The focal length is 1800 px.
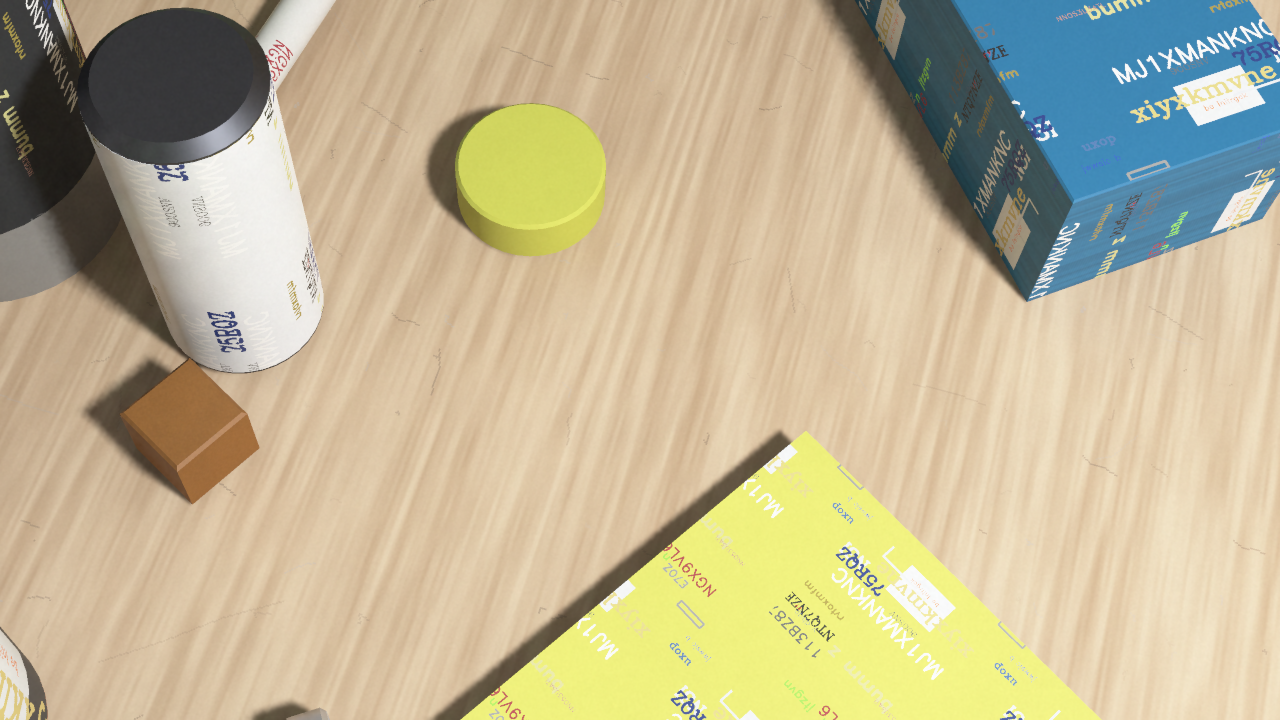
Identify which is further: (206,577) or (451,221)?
(451,221)

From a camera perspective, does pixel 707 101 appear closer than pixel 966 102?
No

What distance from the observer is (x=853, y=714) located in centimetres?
54.4

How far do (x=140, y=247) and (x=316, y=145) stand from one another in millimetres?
118

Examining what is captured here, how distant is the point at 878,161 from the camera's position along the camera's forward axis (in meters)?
0.653

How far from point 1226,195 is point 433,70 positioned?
0.286m

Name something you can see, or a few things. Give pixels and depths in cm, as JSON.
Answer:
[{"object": "block", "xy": [190, 430], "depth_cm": 56.3}, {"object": "cylinder", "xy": [530, 179], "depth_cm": 62.0}]

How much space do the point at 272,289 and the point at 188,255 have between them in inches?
1.48

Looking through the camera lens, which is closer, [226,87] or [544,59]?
[226,87]

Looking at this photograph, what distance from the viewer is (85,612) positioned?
0.564m

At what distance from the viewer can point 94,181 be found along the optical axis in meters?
0.600

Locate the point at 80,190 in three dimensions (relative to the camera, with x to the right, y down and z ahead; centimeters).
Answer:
(-18.5, -5.6, 59.3)

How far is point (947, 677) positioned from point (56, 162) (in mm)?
323

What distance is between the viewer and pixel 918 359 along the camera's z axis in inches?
24.26

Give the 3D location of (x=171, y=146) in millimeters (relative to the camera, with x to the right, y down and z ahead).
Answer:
(-127, -58, 486)

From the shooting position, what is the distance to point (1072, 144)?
1.904 feet

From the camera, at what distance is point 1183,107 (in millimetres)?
589

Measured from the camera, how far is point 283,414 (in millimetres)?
598
